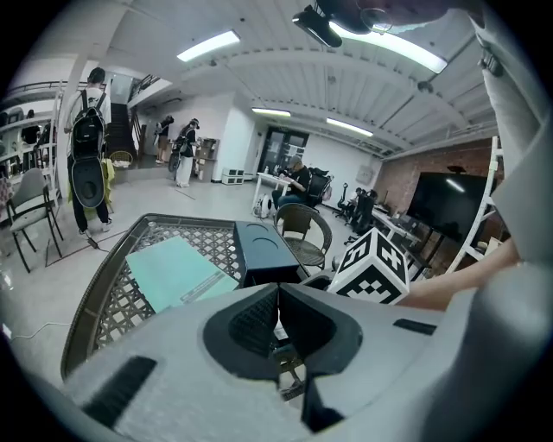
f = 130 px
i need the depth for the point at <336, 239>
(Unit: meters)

Approximately 2.46 metres.

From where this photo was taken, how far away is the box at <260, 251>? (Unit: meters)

Approximately 0.35 metres.

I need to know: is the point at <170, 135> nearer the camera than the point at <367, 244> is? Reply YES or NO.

NO.

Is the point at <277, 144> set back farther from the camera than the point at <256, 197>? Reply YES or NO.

YES.

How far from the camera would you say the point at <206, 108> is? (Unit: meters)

Approximately 3.00 metres.

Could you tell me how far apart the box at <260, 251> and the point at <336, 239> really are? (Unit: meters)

Approximately 2.47 metres.

